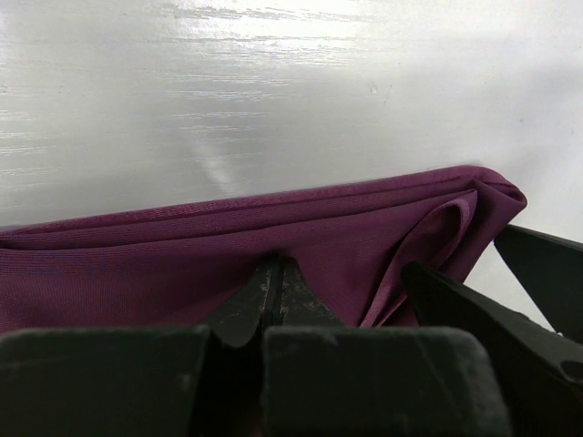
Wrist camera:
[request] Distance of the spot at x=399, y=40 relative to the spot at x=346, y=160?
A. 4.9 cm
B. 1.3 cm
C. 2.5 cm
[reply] A
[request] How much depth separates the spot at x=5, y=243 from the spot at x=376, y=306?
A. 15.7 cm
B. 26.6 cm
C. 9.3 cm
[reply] C
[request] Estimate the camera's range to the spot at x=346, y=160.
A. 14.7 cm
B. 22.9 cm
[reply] A
